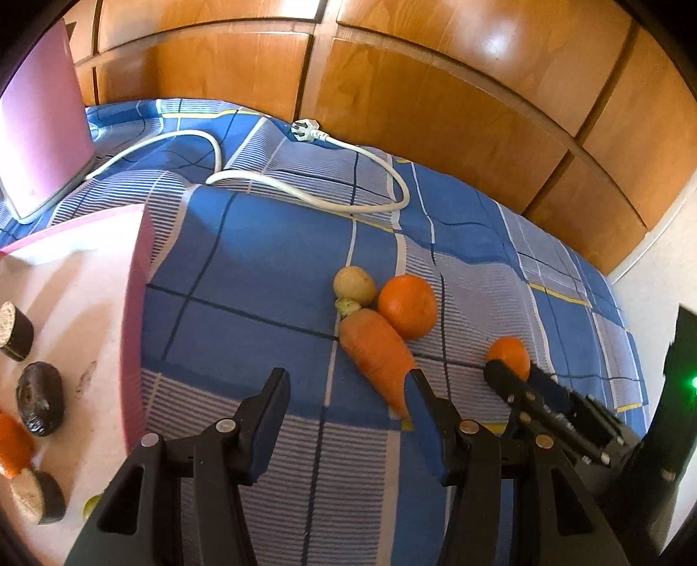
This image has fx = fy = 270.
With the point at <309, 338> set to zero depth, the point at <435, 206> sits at 0.110m.
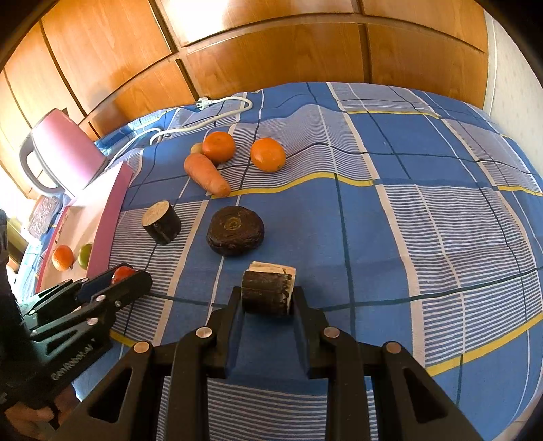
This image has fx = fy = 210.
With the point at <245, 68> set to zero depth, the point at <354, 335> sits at -0.235m.
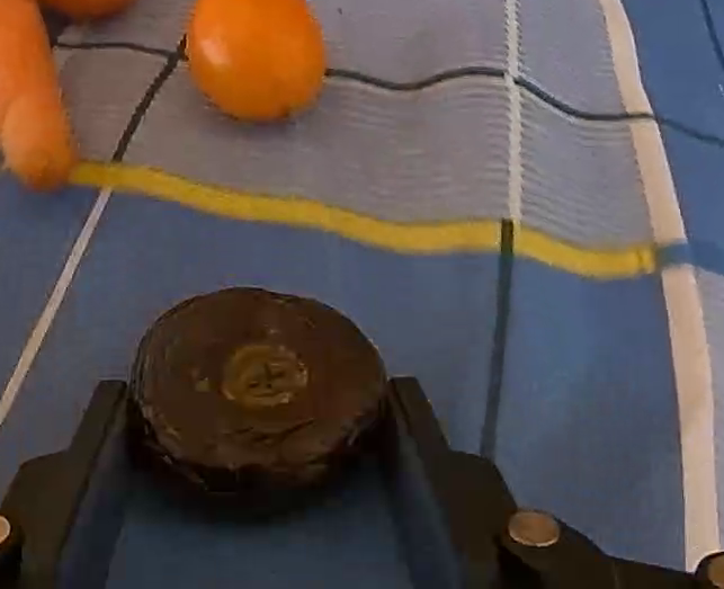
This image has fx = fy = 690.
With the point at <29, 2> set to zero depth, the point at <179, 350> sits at -0.052m.
